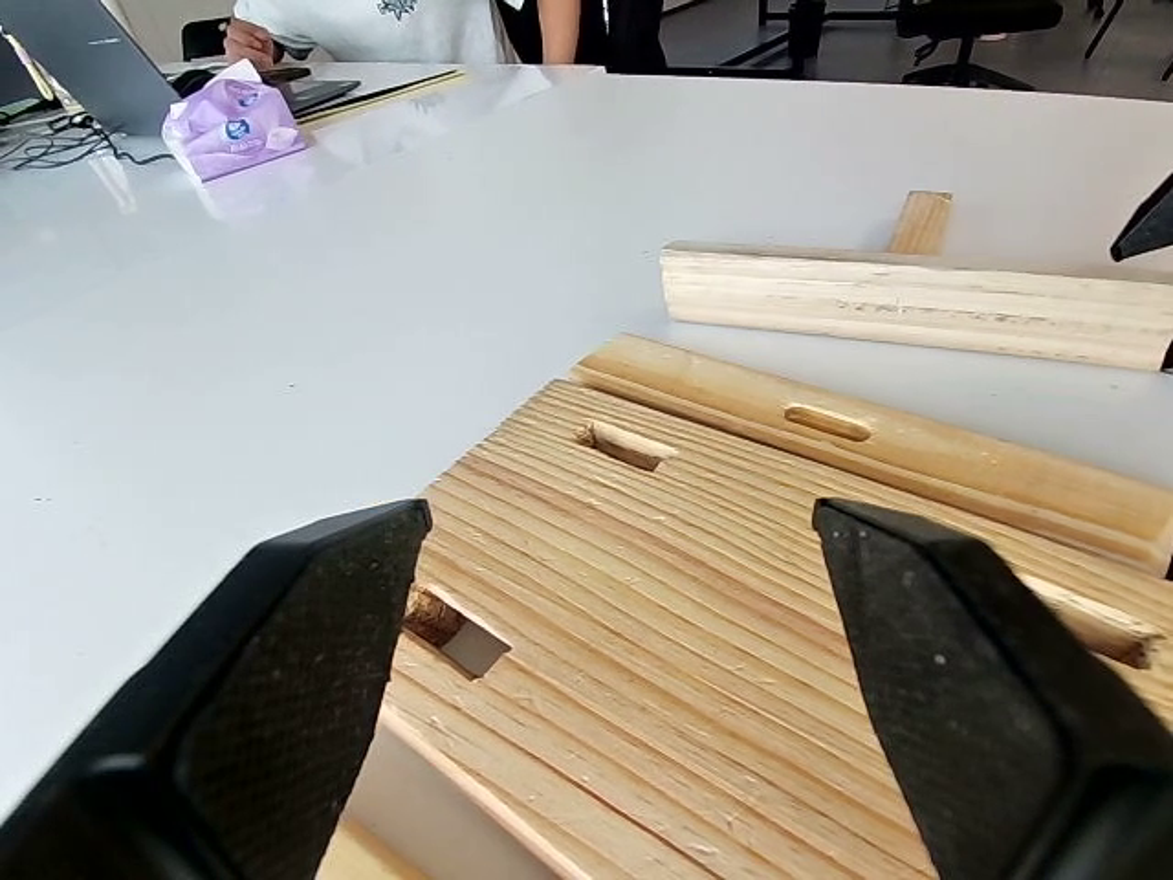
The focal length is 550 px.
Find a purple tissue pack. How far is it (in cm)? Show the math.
Position in the image: (233, 127)
Endpoints: (173, 154), (283, 99)
Span in the image = √((283 − 173)² + (154 − 99)²) = 123 px
Physical span ≈ 12.5 cm
Depth = focal length × physical span ÷ span in the image = 550 × 12.5 ÷ 123 = 55.9 cm
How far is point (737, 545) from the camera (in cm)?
16.4
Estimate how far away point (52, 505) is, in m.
0.248
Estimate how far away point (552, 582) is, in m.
0.162
